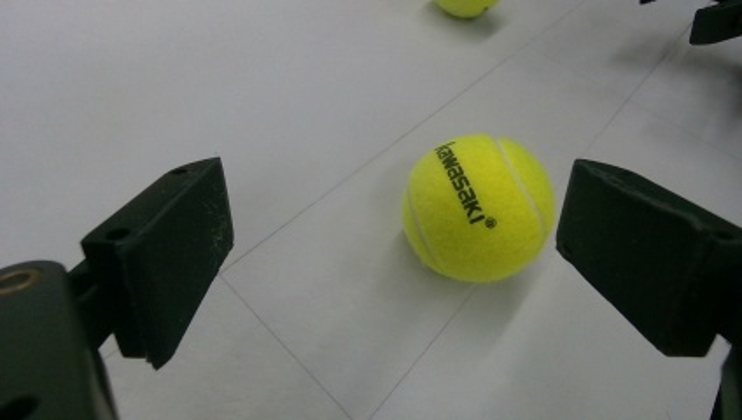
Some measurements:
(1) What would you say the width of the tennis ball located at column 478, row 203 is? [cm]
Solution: About 6.2 centimetres across.
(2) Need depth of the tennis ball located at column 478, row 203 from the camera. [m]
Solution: Estimated at 0.145 metres.
